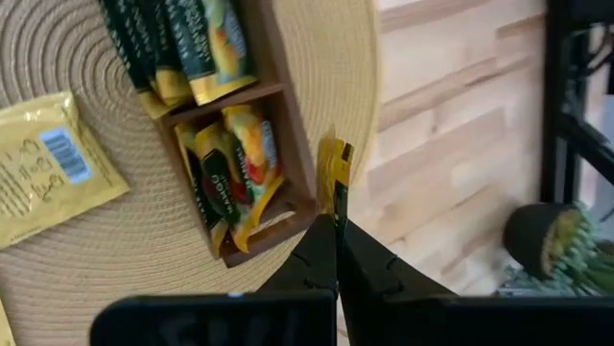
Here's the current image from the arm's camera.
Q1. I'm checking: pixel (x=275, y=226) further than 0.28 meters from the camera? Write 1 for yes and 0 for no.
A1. 0

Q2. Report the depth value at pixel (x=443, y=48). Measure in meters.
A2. around 0.298 meters

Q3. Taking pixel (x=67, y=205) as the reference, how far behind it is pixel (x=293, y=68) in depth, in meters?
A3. around 0.051 meters

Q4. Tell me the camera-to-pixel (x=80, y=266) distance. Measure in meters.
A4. around 0.189 meters

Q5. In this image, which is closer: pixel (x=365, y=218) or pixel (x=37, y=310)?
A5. pixel (x=37, y=310)

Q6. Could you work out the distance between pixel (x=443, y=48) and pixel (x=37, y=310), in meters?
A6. around 0.373 meters

